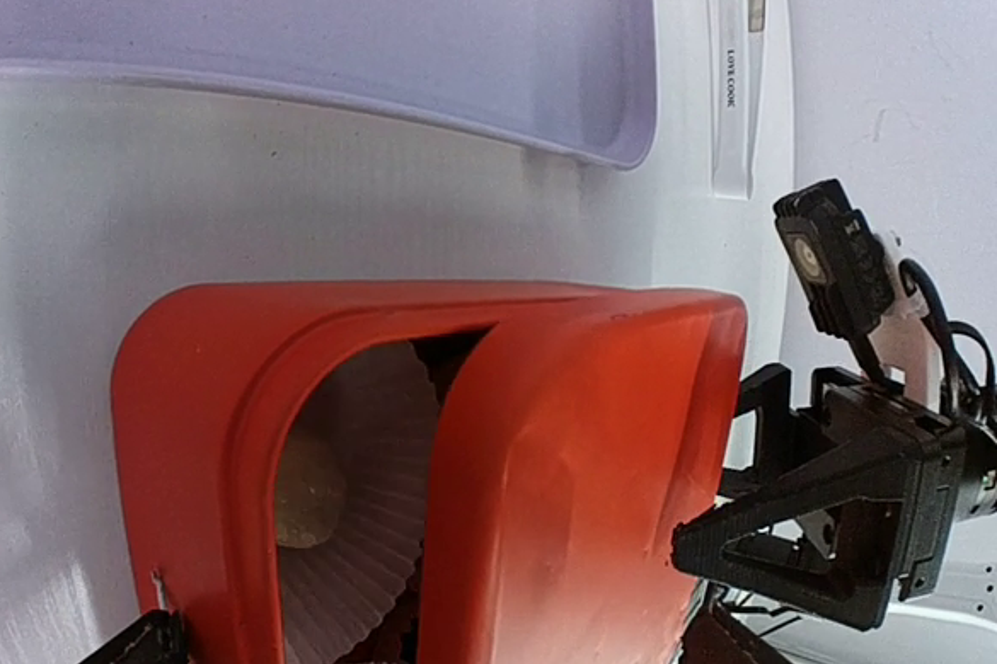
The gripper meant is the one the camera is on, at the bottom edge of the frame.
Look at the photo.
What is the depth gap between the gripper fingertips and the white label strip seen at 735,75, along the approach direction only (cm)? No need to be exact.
Something like 30 cm.

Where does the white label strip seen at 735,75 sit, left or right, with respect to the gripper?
My answer: right.

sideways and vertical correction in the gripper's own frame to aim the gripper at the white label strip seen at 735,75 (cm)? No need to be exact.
Go 20 cm right and 12 cm up.

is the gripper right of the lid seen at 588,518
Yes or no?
no

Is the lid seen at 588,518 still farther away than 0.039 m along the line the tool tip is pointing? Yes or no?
no

